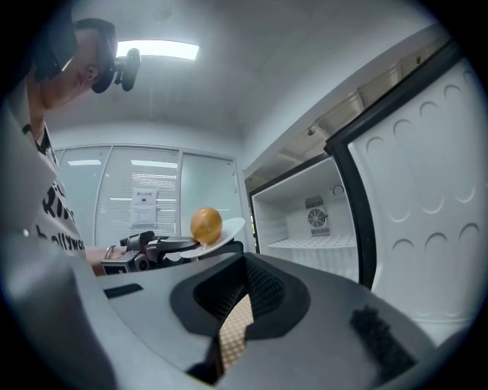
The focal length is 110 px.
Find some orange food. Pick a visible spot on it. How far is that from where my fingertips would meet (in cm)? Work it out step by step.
Where the fingertips would meet: at (237, 248), depth: about 10.7 cm
Orange food: at (206, 226), depth: about 18.8 cm
Forward = object depth - fingertip depth = 18.8 - 10.7 = 8.1 cm
Right of the fingertips: about -5.9 cm
Down from the fingertips: about 0.3 cm
Straight-line distance = sqrt(forward^2 + right^2 + down^2) = sqrt(8.1^2 + (-5.9)^2 + 0.3^2) = 10.0 cm
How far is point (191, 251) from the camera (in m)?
0.186
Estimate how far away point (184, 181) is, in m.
1.528
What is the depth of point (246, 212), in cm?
183.1
